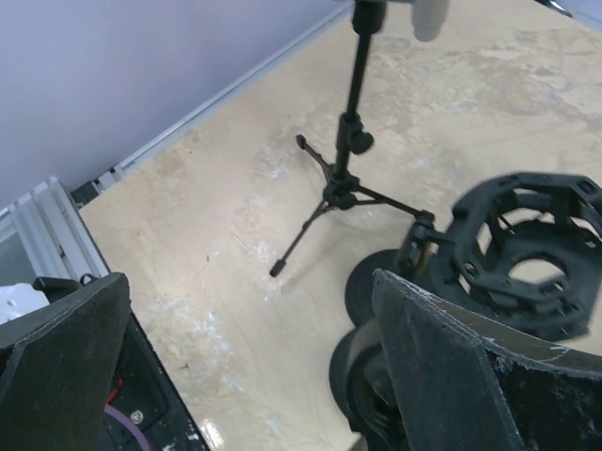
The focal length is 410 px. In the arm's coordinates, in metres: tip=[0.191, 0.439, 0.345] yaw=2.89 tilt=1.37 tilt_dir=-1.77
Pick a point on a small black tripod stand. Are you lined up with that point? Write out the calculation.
Small black tripod stand: pixel (354, 140)
Spot straight below the gripper: (322, 415)
Gap right in the picture ≈ 0.060 m
Gap up in the picture ≈ 0.201 m
Picture right, in the arm's axes = (cos(yaw), sin(yaw)) = (cos(2.89), sin(2.89)) = (-0.969, 0.249)
Picture up, in the arm's axes = (-sin(yaw), cos(yaw)) = (-0.249, -0.969)
Move = gap right × picture right + gap up × picture up = 0.060 × (-0.969, 0.249) + 0.201 × (-0.249, -0.969) = (-0.108, -0.180) m
Goal = tip + move = (0.191, 0.439) + (-0.108, -0.180) = (0.083, 0.259) m
Distance to move = √((-0.108)² + (-0.180)²) = 0.210 m
Lined up (within 0.02 m)? 0.210 ≥ 0.02, so no
